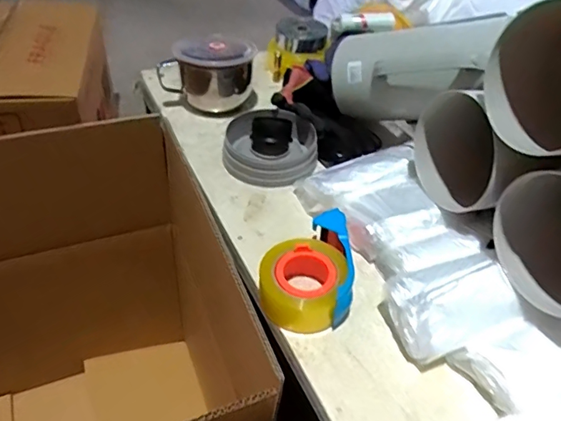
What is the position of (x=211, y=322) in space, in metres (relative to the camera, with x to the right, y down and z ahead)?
(-0.167, 0.271, 1.191)

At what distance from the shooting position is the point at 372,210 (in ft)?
2.16

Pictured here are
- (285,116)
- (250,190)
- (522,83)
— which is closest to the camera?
(522,83)

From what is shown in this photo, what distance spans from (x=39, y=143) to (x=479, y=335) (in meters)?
0.66

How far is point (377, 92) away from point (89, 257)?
24.11 inches

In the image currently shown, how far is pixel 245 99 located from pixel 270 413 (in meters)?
0.58

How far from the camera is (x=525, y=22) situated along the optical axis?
510 millimetres

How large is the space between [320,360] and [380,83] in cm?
44.7

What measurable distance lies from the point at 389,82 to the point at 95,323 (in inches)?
31.21

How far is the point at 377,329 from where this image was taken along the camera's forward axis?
596mm

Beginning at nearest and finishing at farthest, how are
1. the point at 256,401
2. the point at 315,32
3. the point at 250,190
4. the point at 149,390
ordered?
the point at 256,401, the point at 250,190, the point at 315,32, the point at 149,390

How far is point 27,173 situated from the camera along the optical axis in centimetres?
78.5

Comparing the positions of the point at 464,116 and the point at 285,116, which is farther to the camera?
the point at 285,116

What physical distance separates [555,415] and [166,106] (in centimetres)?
73.3

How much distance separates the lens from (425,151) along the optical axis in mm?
702

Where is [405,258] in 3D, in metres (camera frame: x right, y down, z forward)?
(0.156, 0.060, 0.618)

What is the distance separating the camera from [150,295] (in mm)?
1088

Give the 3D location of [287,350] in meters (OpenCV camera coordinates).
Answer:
(0.008, 0.164, 0.576)

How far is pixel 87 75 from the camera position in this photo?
4.321 ft

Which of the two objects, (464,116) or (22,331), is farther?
(22,331)

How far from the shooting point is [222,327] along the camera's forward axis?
1206 millimetres

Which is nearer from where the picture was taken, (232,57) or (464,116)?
(464,116)

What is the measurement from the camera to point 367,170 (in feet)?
2.37
